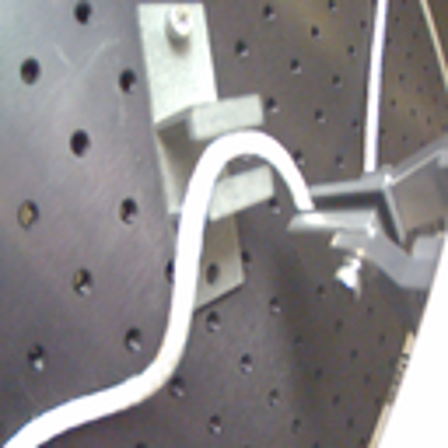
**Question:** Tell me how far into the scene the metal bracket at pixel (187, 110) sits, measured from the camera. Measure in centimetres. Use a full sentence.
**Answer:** Along the camera's viewing axis, the metal bracket at pixel (187, 110) is 10.9cm out.

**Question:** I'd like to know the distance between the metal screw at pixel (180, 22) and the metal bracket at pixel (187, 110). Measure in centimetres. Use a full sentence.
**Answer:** distance from the metal screw at pixel (180, 22) to the metal bracket at pixel (187, 110) is roughly 3.7cm

